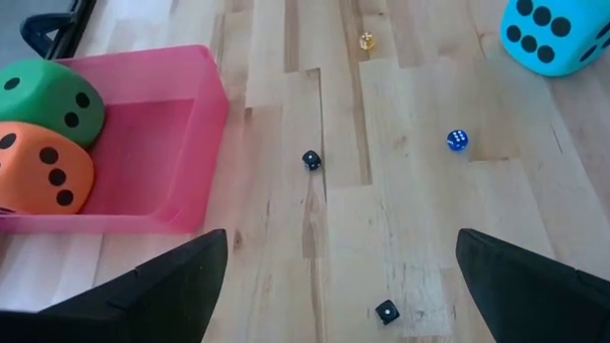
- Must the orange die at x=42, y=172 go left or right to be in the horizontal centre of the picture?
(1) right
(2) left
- 1
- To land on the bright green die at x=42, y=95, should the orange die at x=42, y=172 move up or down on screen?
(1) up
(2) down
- 1
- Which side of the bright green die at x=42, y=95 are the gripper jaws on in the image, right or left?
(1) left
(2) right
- 2
